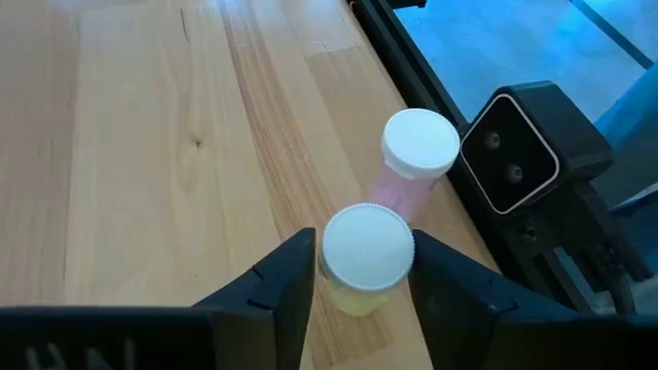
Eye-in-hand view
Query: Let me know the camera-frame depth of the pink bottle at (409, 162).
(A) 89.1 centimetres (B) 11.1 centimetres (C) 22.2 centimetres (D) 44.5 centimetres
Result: (B) 11.1 centimetres
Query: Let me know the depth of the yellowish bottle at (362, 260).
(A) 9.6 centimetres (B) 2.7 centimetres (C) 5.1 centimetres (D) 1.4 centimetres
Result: (A) 9.6 centimetres
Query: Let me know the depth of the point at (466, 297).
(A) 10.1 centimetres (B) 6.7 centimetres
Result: (B) 6.7 centimetres
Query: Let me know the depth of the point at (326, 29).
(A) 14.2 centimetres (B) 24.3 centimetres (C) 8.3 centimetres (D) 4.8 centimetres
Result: (B) 24.3 centimetres
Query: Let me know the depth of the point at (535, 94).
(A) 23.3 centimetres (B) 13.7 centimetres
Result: (B) 13.7 centimetres
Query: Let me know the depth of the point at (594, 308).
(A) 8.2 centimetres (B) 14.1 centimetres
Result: (B) 14.1 centimetres
